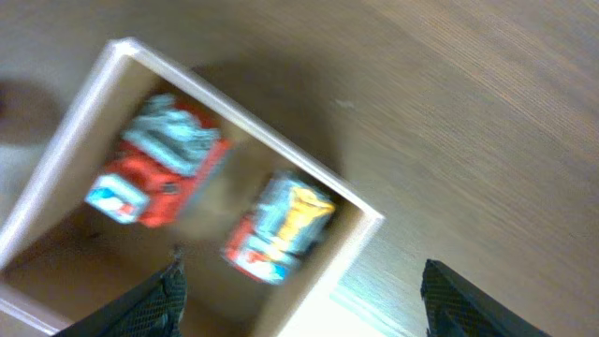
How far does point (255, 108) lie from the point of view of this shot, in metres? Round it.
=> ~0.28 m.
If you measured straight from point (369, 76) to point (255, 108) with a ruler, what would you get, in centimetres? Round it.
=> ~11 cm.
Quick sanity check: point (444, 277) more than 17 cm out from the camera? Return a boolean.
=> False
